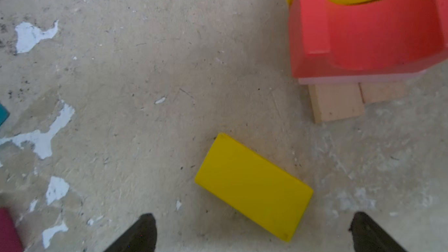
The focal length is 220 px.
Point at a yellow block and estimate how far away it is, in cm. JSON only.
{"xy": [255, 186], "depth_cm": 11.7}
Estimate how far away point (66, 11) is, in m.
0.151
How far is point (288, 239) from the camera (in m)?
0.112
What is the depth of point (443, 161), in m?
0.129
